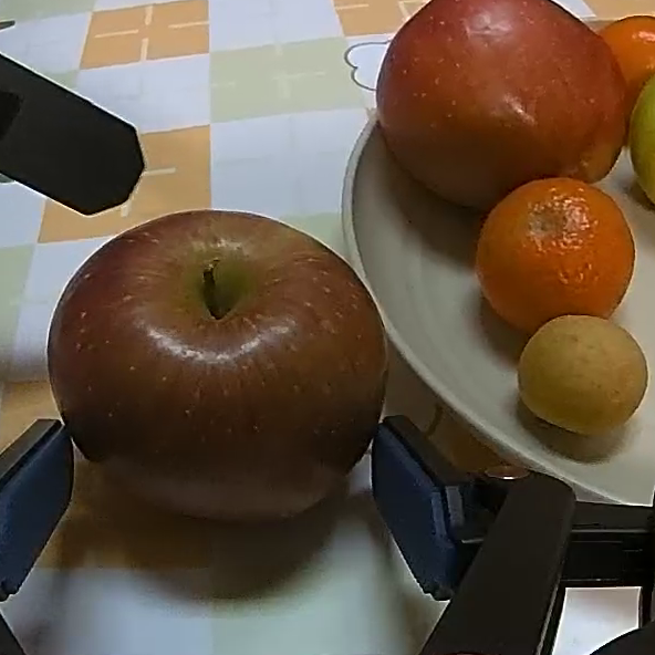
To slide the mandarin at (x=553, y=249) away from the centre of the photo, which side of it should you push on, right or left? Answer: Left.
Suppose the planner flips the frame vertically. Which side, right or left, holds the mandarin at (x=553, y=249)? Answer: Right.
